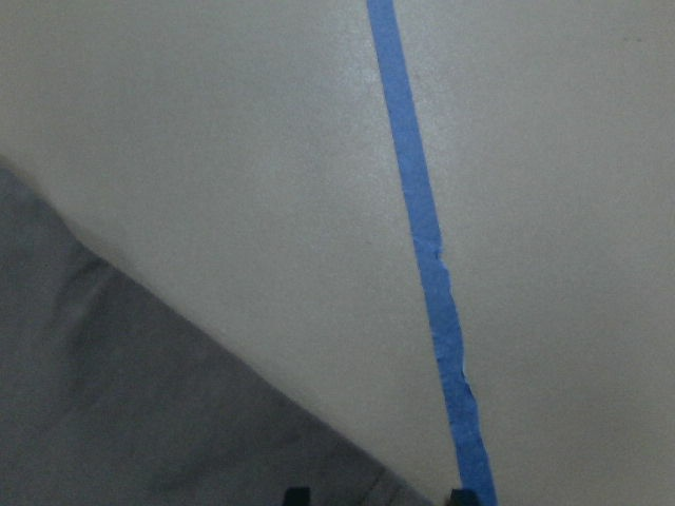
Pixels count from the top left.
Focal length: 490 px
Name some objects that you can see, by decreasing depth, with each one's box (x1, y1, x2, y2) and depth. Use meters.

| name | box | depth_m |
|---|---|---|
| dark gray cloth | [0, 169, 428, 506] | 0.169 |
| blue tape strip | [367, 0, 497, 506] | 0.164 |

